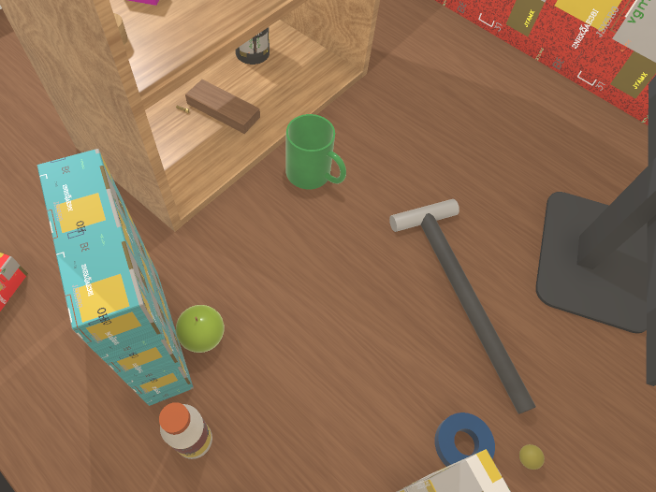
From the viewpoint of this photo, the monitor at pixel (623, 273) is 31.6 in away.
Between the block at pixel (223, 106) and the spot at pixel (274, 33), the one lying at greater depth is the spot at pixel (274, 33).
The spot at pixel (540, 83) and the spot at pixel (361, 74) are 14.0 in apart.
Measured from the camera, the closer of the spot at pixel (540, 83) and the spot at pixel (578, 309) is the spot at pixel (578, 309).
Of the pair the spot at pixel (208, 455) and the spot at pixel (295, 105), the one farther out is the spot at pixel (295, 105).
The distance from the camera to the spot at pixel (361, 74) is 38.7 in.
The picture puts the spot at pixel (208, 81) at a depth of 36.8 in.
